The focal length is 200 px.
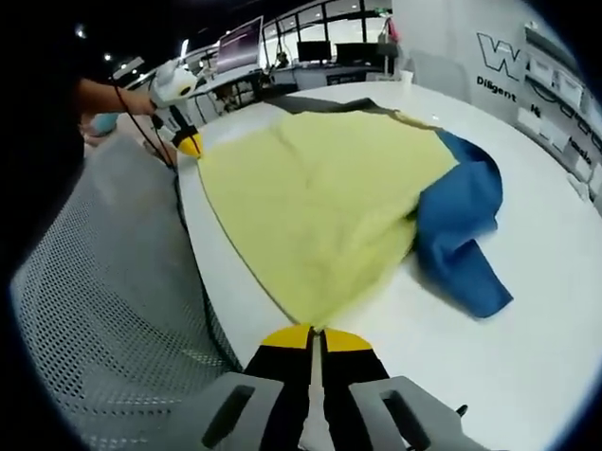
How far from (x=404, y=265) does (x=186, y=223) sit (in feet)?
0.818

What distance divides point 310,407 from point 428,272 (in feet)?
0.411

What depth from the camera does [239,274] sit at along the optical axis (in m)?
0.158

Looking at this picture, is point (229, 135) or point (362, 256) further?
point (229, 135)

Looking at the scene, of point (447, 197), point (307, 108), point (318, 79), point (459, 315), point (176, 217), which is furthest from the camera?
point (318, 79)

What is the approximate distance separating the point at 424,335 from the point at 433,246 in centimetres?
6.4

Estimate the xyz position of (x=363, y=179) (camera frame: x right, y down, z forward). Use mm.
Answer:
(69, -52, 213)

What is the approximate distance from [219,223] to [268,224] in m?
0.060

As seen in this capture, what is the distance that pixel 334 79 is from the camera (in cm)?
179.1

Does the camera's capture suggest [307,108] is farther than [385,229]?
Yes

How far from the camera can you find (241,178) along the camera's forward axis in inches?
9.97

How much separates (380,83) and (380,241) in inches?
36.50

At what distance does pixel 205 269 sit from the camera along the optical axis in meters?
0.167

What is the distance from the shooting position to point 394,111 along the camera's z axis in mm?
372

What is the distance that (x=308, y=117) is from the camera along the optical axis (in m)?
0.375

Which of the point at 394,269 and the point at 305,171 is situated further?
the point at 305,171

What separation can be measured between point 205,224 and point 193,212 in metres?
0.036

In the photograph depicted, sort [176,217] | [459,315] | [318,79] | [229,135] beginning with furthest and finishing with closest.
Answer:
[318,79] > [229,135] > [176,217] > [459,315]

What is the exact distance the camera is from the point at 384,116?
0.357 m

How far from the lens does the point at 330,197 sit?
200 millimetres

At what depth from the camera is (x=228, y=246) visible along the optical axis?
180mm

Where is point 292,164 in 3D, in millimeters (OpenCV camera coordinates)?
(-12, -80, 255)

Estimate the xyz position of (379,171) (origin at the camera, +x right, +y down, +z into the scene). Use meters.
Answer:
(0.093, -0.065, 0.220)
